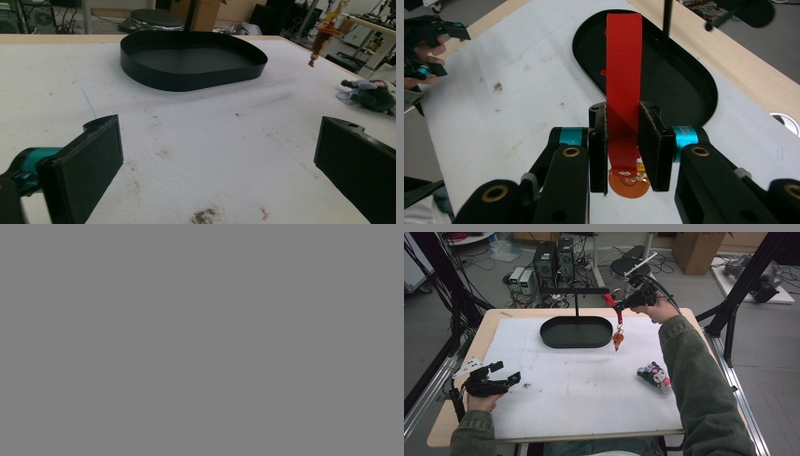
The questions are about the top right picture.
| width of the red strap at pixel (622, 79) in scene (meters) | 0.017 |
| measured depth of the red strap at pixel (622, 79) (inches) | 4.0 |
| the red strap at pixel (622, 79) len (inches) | 3.4 |
